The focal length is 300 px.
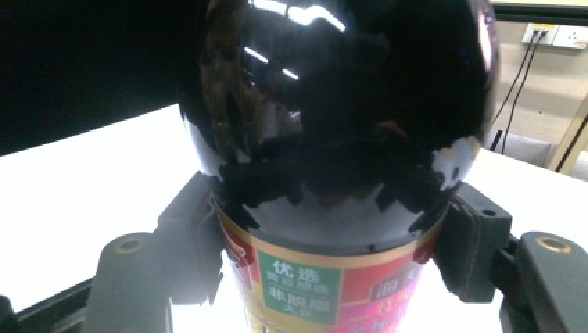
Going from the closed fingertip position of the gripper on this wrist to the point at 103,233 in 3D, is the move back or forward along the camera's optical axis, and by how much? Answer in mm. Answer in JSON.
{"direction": "forward", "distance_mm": 131}

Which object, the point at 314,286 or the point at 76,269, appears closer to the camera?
the point at 314,286

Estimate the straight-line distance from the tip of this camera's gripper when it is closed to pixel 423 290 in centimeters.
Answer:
13.4

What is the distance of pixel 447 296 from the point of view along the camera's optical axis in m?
0.190

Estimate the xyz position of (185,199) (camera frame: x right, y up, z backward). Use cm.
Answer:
(-2.8, -0.9, -7.9)

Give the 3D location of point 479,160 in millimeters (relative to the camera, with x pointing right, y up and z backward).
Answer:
(222, 7, -358)

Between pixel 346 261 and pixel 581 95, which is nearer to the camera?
pixel 346 261

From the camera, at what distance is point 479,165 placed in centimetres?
35.0

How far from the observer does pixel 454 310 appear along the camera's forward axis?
18.2 cm

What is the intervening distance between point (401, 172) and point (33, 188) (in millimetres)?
373

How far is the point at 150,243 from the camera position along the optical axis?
0.212ft

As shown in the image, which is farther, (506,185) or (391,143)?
(506,185)

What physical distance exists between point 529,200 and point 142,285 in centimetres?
36.4

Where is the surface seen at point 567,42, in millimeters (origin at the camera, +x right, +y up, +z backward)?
(901, 406, -985)

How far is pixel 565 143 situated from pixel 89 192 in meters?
1.472

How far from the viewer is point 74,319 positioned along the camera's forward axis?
0.060 meters

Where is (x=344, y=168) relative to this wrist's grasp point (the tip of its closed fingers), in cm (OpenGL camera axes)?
(-0.1, 0.6, 6.3)

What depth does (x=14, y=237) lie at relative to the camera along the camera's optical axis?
0.243 m

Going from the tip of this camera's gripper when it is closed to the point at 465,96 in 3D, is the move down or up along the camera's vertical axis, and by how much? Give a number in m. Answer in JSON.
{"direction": "up", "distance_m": 0.018}

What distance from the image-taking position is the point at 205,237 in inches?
2.98

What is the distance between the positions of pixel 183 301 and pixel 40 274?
0.687ft

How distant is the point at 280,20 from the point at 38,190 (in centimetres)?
35.7

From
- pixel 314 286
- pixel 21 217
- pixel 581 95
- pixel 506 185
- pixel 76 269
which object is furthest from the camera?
pixel 581 95

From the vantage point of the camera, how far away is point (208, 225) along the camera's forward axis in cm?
7.7

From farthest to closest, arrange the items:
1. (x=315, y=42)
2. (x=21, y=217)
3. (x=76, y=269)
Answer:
(x=21, y=217) → (x=76, y=269) → (x=315, y=42)

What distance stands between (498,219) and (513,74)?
1.350m

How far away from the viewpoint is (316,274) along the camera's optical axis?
62mm
